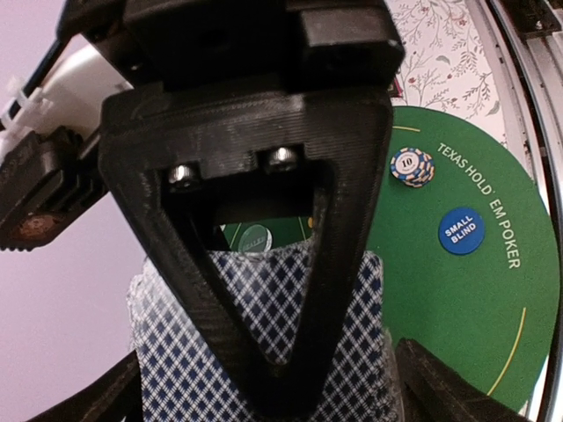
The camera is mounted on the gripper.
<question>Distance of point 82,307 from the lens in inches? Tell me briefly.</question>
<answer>The z-distance from the camera to point 82,307 is 21.0 inches.</answer>
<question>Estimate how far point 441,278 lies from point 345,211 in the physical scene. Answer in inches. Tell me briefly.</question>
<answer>Taking depth into account, point 345,211 and point 441,278 are 9.9 inches apart.</answer>
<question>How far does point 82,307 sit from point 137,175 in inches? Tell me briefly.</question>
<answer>Measured point to point, point 137,175 and point 82,307 are 25.9 inches apart.</answer>
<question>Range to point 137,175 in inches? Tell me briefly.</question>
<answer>Relative to the camera, point 137,175 sits at a depth of 2.4 inches.</answer>
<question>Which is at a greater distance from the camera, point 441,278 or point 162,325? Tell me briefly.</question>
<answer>Comparing point 162,325 and point 441,278, the more distant object is point 441,278.</answer>
